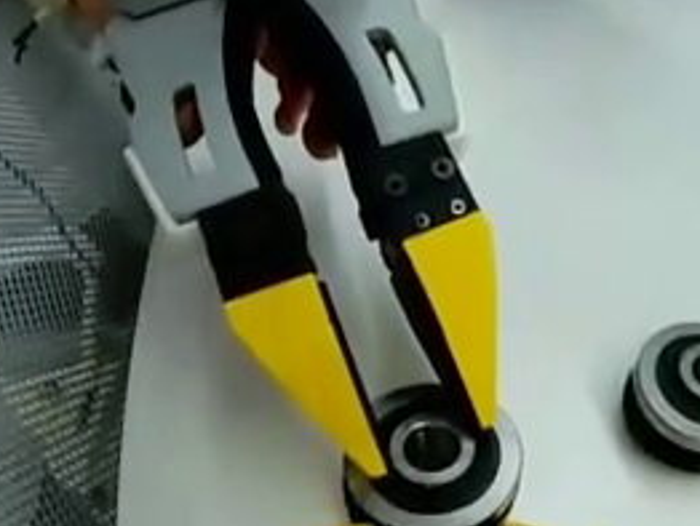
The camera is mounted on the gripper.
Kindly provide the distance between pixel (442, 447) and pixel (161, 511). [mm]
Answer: 79 mm
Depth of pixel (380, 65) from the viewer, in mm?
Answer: 135 mm
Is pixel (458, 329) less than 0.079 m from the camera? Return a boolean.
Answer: false
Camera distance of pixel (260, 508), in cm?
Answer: 13.7 cm
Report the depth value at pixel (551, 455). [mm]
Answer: 136 mm
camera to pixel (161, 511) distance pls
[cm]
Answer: 13.9 cm
